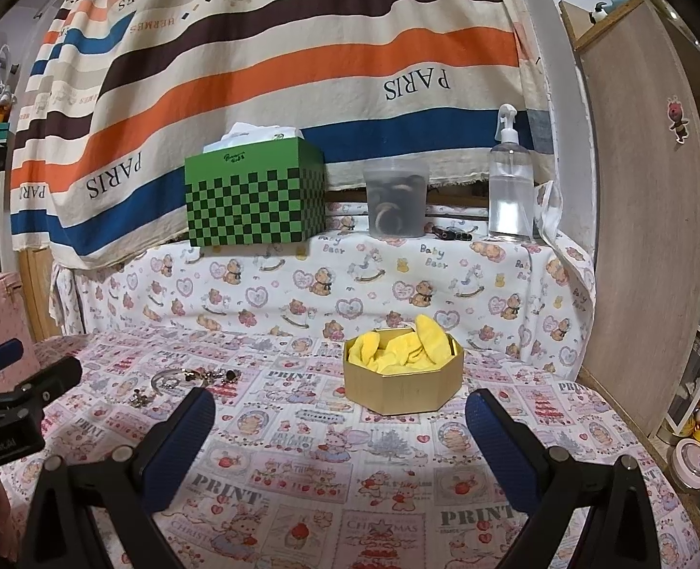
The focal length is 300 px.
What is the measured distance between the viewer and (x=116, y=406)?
0.222 meters

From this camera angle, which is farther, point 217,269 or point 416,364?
point 217,269

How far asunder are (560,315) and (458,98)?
35.5cm

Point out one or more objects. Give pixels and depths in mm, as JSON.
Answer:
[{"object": "gold box", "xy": [403, 386], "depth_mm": 238}]

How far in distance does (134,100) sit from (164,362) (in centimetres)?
44.4

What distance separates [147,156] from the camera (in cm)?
36.7

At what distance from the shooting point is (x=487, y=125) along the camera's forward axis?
1.258 ft

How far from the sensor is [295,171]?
1.097ft

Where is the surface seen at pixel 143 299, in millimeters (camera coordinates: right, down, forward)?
(-376, 22, 445)

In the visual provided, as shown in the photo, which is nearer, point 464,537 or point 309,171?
point 464,537

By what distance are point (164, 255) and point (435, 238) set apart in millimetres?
421

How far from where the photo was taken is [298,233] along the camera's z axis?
14.08 inches

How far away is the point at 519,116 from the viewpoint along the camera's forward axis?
334 mm

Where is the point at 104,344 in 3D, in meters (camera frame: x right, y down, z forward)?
(-0.419, 0.095, 0.369)

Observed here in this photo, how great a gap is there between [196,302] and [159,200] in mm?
184

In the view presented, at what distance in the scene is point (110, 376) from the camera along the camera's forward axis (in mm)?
280

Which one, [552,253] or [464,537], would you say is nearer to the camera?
[464,537]

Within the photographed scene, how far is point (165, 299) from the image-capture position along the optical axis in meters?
0.435
